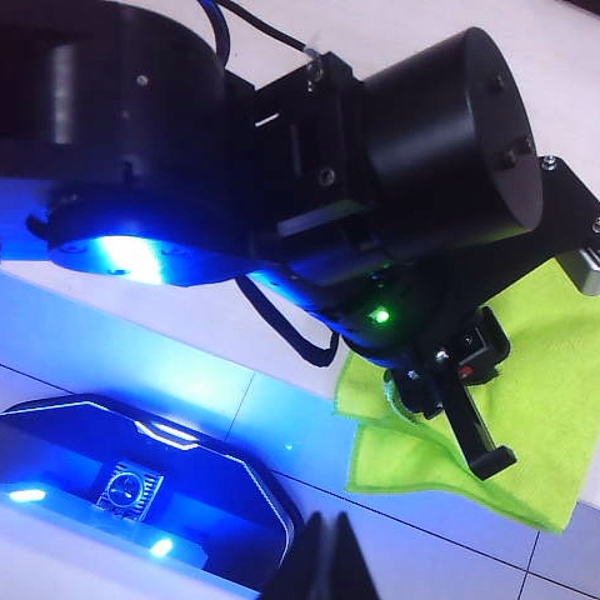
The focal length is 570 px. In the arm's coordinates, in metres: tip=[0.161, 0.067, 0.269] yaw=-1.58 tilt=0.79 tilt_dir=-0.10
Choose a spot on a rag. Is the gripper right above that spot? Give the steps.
Rag: at (541, 376)
Where the gripper would land: (332, 439)
Gap right in the picture ≈ 0.125 m
Gap up in the picture ≈ 0.049 m
Picture right, in the arm's axes = (cos(yaw), sin(yaw)) = (cos(-1.58), sin(-1.58)) = (-0.009, -1.000)
Picture up, in the arm's axes = (-sin(yaw), cos(yaw)) = (1.000, -0.009)
Move = gap right × picture right + gap up × picture up = 0.125 × (-0.009, -1.000) + 0.049 × (1.000, -0.009) = (0.048, -0.125) m
Target = tip + move = (0.161, 0.067) + (0.048, -0.125) = (0.209, -0.058) m
Distance to move = √(0.048² + (-0.125)²) = 0.134 m
Lined up (within 0.02 m)? 0.134 ≥ 0.02, so no
